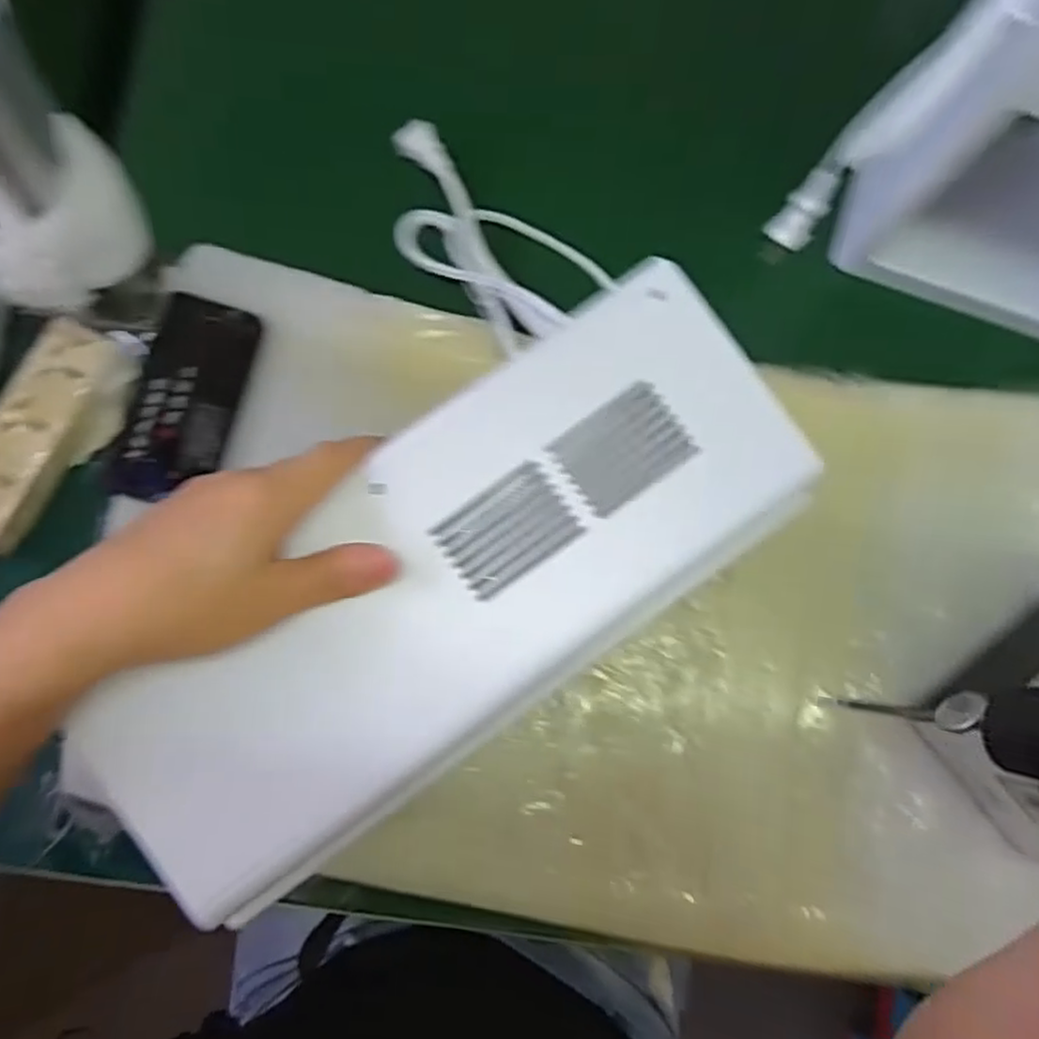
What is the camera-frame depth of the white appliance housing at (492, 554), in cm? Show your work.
Edges: (124, 825), (750, 358)
Real span parallel to the image plane ≈ 35.1 cm
Span in pixels = √((750 - 124)² + (825 - 358)²) = 781 px
Focal length ≈ 720 px
Depth = focal length × real span / span in pixels = 720 × 35.1 / 781 = 32.4 cm
